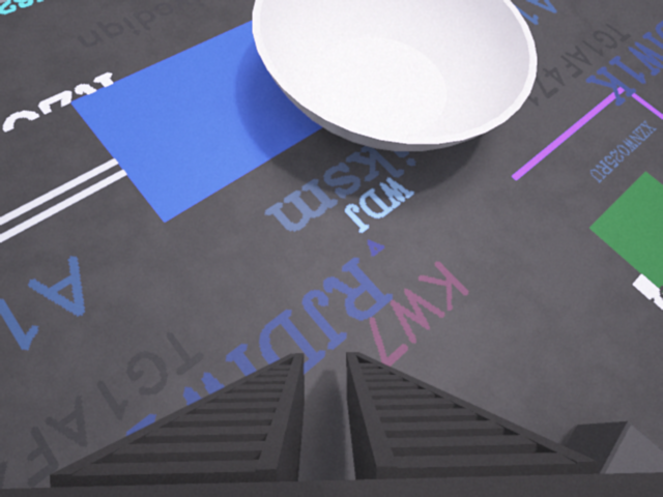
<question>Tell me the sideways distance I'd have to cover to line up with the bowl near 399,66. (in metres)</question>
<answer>I'd say 0.039 m right.</answer>
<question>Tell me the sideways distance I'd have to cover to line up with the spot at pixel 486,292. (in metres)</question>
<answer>I'd say 0.067 m right.</answer>
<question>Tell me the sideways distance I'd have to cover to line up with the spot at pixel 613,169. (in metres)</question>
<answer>I'd say 0.144 m right.</answer>
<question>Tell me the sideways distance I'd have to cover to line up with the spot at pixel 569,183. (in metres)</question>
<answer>I'd say 0.118 m right.</answer>
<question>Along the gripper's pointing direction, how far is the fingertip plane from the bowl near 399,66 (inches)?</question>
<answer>It's 3.4 in.</answer>
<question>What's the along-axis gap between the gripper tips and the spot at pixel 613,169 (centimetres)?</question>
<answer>I'd say 7.4 cm.</answer>
